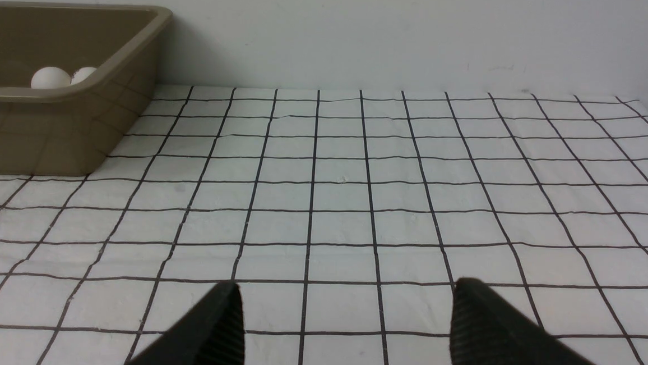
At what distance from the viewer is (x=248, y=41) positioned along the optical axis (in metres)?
0.567

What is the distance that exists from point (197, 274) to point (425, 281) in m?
0.154

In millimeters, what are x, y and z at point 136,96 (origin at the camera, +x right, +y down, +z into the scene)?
(-187, -86, 513)

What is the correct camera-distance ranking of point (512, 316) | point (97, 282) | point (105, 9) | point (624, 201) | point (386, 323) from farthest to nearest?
point (105, 9) → point (624, 201) → point (97, 282) → point (386, 323) → point (512, 316)

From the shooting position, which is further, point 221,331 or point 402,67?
point 402,67

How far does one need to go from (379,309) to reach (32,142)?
303 millimetres

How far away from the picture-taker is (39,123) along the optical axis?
1.293ft

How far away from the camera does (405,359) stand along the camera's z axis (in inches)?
11.40

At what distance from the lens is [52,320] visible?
31.3 centimetres

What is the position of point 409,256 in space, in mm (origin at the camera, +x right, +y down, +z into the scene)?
(61, 52, 360)

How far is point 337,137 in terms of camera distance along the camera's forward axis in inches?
19.73

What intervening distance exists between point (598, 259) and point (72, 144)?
40.8cm

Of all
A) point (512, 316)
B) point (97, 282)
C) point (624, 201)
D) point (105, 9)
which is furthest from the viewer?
point (105, 9)

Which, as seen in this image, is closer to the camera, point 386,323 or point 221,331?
point 221,331

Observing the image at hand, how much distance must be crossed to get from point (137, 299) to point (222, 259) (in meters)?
0.061

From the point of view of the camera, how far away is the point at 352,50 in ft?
1.855

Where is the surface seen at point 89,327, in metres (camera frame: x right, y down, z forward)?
(-0.141, 0.087, 0.309)

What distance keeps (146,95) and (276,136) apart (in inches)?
6.03

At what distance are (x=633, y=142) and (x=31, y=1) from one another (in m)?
0.636

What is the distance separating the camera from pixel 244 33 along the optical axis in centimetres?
56.2

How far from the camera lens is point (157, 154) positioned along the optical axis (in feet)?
1.563

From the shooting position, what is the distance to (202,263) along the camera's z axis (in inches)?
14.01
